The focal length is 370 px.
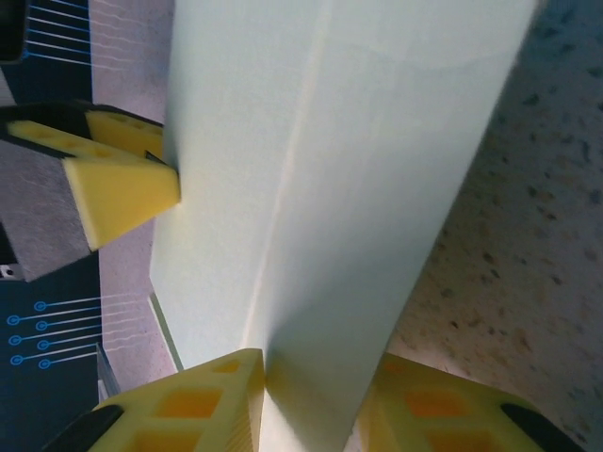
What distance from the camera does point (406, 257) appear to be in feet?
0.21

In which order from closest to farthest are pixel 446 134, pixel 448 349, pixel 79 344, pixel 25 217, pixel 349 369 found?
pixel 446 134 < pixel 349 369 < pixel 448 349 < pixel 25 217 < pixel 79 344

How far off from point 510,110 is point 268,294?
74mm

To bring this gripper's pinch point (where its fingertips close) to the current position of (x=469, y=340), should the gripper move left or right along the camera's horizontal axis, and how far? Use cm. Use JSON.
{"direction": "right", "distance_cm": 4.1}

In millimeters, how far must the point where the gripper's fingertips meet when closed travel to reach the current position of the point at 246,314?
30

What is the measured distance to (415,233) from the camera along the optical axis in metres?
0.06

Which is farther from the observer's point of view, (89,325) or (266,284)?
(89,325)

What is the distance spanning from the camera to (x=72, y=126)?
0.595ft

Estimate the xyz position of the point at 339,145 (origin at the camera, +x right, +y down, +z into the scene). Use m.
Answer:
(0.008, -0.017, 0.076)

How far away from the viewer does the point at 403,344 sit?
110mm

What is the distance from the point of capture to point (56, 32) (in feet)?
2.02

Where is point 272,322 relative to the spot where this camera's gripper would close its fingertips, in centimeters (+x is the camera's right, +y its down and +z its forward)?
(-1.0, -0.9, 0.9)

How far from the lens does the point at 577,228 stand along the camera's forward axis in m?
0.07

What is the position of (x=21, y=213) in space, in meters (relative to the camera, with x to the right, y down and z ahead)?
(-0.102, -0.006, 0.132)

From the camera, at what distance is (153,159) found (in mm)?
180

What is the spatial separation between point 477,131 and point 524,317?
0.05 m

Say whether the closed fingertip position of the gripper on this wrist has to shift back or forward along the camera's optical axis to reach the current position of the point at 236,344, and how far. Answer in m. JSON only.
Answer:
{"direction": "forward", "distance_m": 0.029}

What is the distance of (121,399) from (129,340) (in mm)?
433

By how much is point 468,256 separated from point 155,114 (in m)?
0.29

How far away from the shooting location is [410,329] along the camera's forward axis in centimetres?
10.8

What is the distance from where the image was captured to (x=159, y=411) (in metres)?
0.07

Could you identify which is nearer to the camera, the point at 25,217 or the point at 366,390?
the point at 366,390

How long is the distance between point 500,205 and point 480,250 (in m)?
0.01

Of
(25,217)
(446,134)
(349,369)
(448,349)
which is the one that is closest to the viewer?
(446,134)

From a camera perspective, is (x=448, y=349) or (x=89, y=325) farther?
(x=89, y=325)

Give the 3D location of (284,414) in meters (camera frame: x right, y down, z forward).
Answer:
(-0.005, 0.050, 0.099)

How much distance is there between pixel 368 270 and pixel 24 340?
78.2 centimetres
